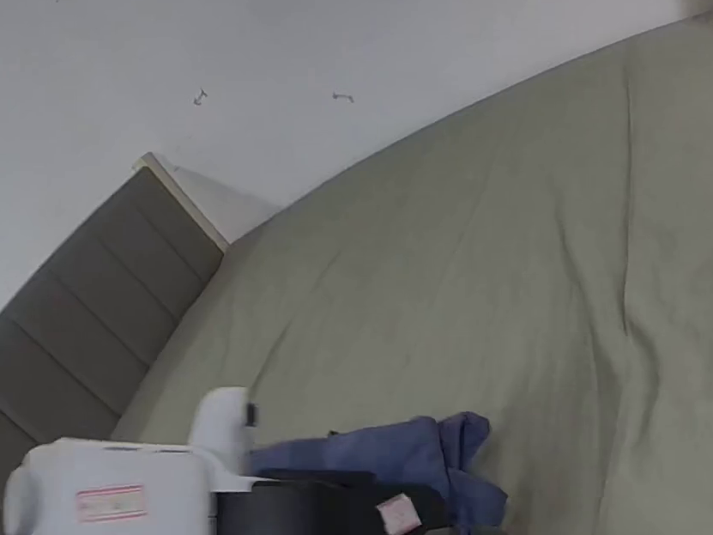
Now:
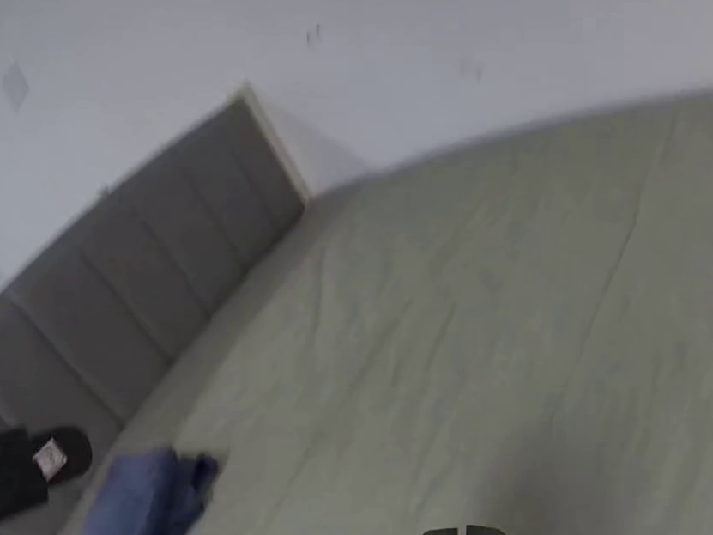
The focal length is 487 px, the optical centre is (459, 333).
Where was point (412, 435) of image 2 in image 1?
[297, 415]
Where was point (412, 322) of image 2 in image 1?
[300, 324]
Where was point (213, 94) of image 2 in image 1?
[121, 170]
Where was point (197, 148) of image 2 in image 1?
[113, 219]
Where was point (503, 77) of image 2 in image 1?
[372, 95]
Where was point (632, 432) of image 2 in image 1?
[470, 362]
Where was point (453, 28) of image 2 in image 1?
[318, 61]
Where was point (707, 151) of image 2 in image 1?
[553, 112]
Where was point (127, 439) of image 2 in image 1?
hidden
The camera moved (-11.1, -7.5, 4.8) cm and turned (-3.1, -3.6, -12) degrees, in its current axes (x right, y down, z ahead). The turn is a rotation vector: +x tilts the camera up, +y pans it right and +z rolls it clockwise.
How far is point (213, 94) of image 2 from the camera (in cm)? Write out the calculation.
Match in image 1: (121, 170)
Lens distortion: too large to triangulate
Depth by eye ≈ 117.1 cm
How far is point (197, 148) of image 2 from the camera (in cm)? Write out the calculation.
Match in image 1: (113, 219)
Lens distortion: too large to triangulate
Depth by eye ≈ 100.3 cm
